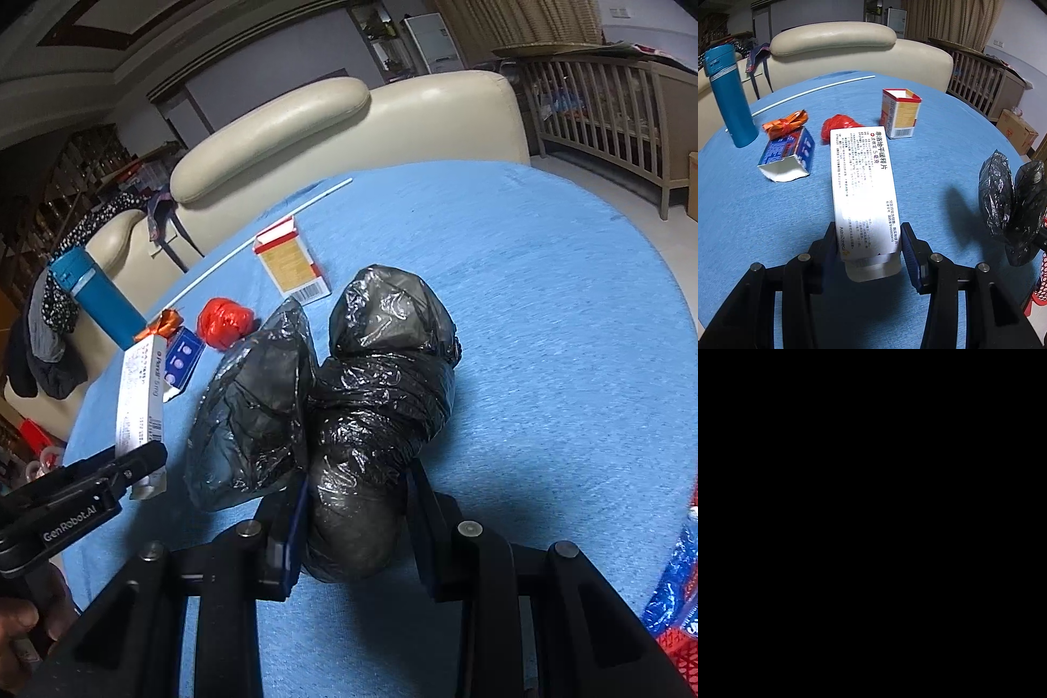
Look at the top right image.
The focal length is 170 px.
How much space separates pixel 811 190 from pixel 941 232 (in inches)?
6.73

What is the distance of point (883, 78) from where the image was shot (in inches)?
21.92

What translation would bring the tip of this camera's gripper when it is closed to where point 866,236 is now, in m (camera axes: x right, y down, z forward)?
(0.000, -0.001, -0.024)

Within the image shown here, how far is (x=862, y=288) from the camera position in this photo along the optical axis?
13.1 cm

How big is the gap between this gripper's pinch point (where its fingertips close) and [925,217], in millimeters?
92

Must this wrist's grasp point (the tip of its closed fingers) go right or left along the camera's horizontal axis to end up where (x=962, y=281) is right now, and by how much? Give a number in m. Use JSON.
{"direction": "right", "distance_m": 0.048}

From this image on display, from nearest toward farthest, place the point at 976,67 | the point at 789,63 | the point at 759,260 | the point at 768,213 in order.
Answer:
the point at 759,260 → the point at 768,213 → the point at 789,63 → the point at 976,67

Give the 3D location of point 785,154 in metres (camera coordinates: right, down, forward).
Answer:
(-0.110, -0.027, 0.188)

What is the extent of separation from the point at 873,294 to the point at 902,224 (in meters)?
0.08

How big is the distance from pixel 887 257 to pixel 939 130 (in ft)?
0.97

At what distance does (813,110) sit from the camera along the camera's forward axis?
35.3 centimetres

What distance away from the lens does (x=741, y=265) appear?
12.4cm

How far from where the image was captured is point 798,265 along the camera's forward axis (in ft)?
0.21

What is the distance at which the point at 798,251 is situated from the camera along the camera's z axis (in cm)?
15.0

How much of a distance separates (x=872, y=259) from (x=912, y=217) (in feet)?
0.31

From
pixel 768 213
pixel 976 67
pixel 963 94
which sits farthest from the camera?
pixel 963 94

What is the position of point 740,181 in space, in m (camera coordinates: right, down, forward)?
(-0.215, 0.009, 0.204)

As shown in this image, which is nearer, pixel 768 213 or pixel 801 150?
pixel 768 213

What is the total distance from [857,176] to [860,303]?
0.12 m

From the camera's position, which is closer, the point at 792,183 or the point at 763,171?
the point at 763,171

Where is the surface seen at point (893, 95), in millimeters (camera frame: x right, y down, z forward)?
(32, -123, 233)

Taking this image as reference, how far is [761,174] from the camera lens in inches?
8.58

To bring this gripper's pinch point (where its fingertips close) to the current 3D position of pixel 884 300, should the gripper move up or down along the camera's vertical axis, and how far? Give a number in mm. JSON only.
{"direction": "down", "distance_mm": 78}

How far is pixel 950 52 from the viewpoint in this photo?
1.59 metres

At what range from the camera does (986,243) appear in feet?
0.54

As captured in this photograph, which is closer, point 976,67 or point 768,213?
point 768,213

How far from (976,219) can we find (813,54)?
2.335ft
